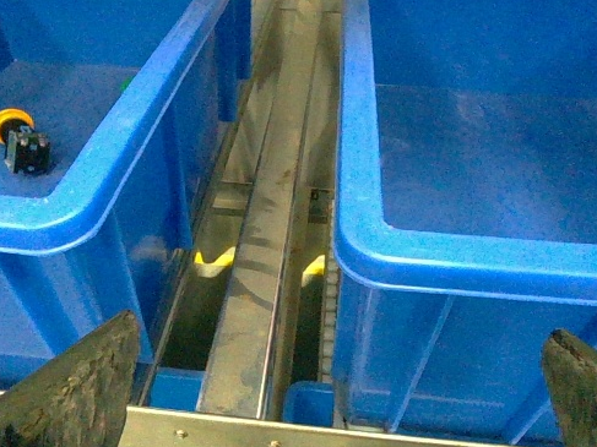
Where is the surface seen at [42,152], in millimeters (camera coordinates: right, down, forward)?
(-239, -66, 452)

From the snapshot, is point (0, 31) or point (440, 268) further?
point (0, 31)

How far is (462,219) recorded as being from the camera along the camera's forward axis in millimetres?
456

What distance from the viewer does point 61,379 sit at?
7.6 cm

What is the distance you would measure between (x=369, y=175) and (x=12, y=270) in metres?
0.159

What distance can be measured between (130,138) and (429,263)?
0.141 meters

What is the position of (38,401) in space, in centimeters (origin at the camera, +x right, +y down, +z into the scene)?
(-3.9, 2.6, 7.2)

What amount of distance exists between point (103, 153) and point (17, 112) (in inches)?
13.80

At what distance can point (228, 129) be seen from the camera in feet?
1.624

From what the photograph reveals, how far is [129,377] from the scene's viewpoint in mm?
93

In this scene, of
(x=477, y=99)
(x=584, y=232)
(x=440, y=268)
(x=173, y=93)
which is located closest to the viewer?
(x=440, y=268)

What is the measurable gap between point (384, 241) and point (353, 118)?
0.288 ft

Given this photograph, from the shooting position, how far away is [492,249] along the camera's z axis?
17.3 cm

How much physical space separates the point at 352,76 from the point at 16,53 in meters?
0.539

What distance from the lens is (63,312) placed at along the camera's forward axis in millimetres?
237

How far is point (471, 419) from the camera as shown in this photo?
0.924ft

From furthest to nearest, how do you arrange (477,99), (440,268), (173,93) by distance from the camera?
(477,99) > (173,93) > (440,268)

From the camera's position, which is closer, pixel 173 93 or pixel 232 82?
pixel 173 93

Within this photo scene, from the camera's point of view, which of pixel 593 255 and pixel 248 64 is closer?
pixel 593 255

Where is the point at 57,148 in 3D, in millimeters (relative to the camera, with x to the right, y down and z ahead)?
(-244, -76, 489)

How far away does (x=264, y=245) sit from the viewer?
36.9 centimetres

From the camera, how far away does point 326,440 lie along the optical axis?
0.867 ft
